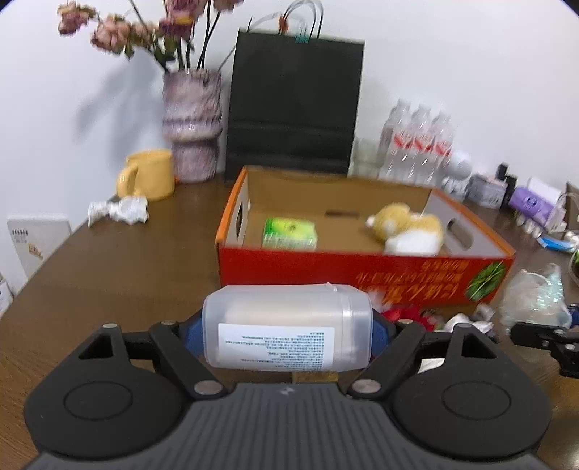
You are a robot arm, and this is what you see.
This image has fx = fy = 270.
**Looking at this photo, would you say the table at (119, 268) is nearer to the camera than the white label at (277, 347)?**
No

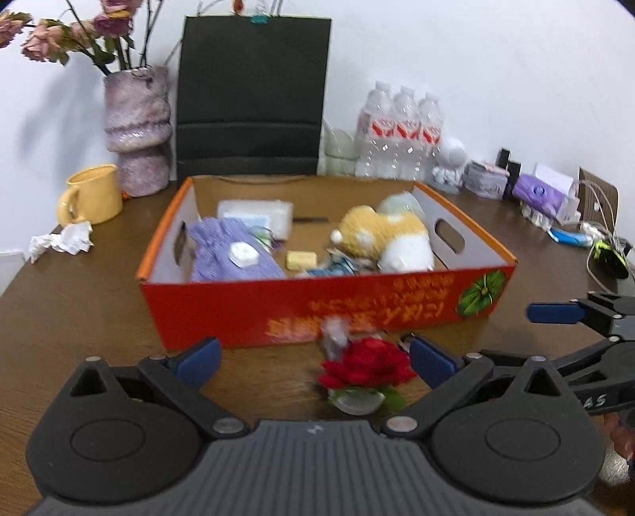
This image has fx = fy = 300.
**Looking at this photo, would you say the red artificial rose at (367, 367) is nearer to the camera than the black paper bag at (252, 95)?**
Yes

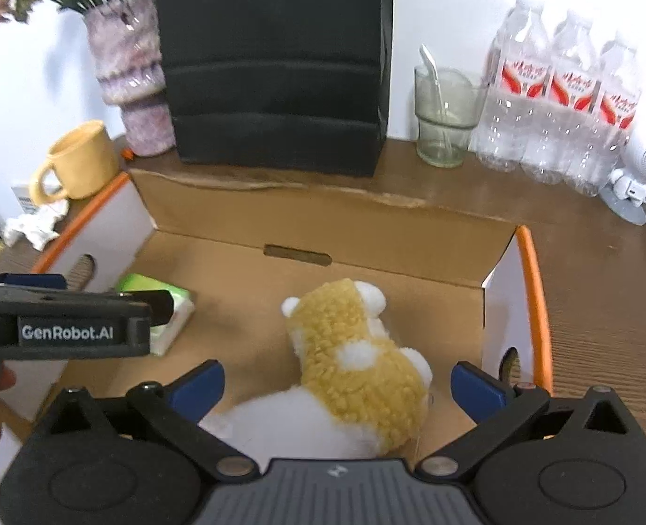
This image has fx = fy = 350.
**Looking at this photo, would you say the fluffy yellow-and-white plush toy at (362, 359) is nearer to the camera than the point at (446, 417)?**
Yes

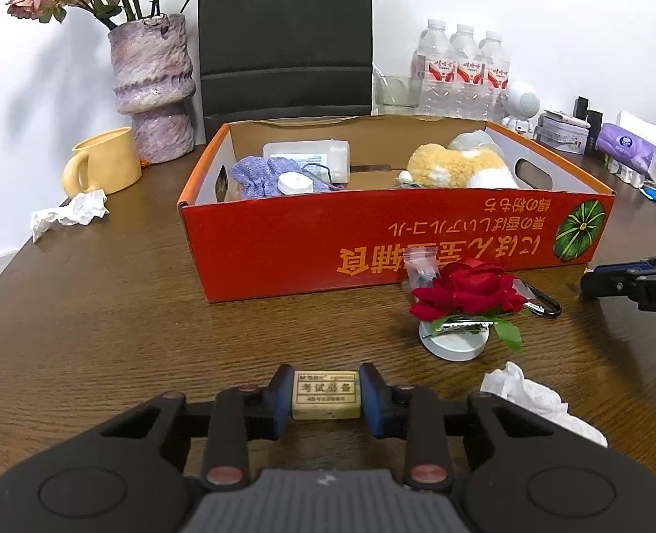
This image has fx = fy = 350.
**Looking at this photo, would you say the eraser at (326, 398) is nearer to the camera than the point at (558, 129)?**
Yes

